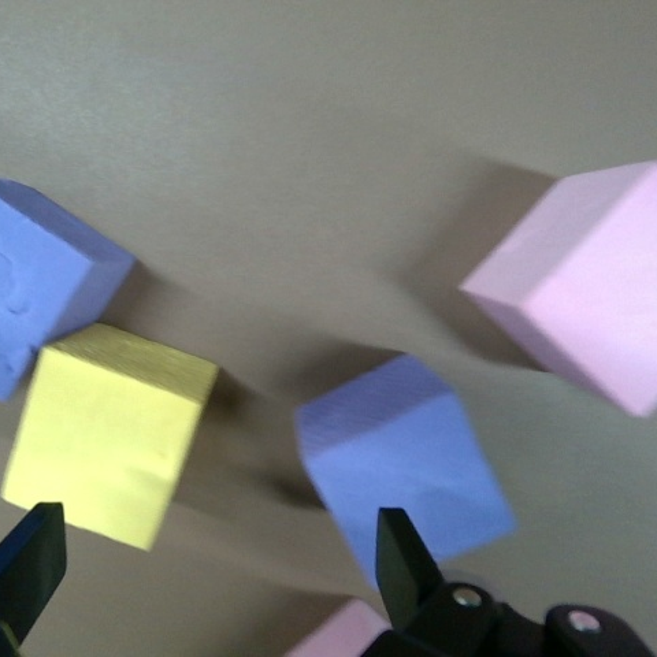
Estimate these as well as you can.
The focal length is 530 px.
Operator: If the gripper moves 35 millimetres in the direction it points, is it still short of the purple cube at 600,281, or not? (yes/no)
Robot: no
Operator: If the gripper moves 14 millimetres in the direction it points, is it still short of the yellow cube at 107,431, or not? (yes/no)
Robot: yes
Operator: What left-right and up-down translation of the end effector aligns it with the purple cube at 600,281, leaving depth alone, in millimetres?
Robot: right 125, up 79
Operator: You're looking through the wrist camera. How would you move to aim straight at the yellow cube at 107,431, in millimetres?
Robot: left 43, up 25
